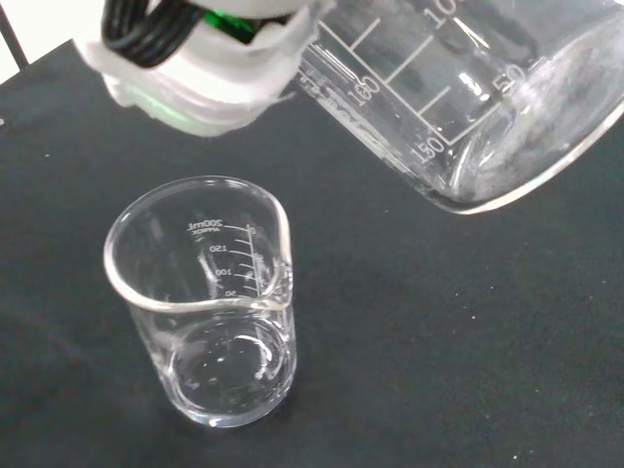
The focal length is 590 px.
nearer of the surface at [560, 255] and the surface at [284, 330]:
The surface at [284, 330]
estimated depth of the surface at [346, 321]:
315 millimetres
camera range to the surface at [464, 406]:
282 millimetres
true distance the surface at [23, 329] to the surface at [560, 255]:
297 millimetres
